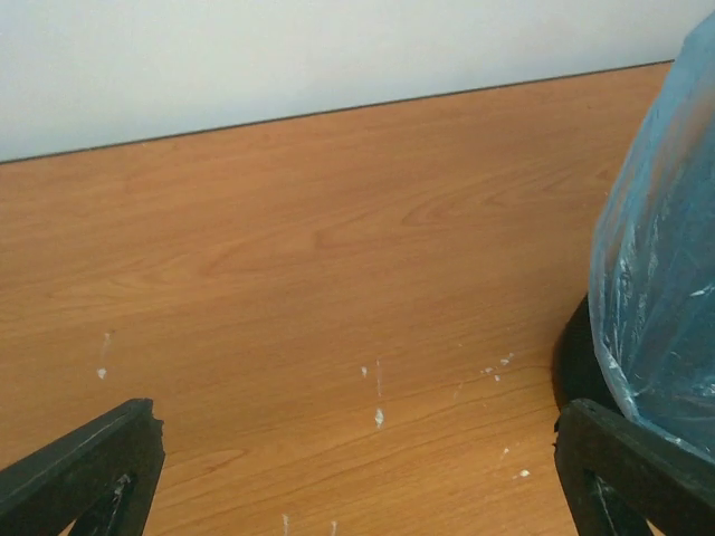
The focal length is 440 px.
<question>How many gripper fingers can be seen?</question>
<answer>Two</answer>
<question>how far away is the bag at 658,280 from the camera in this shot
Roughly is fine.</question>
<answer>Looks like 7 inches.</answer>
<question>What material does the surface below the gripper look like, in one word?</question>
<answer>Wood</answer>
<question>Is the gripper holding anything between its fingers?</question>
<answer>No, it's empty.</answer>
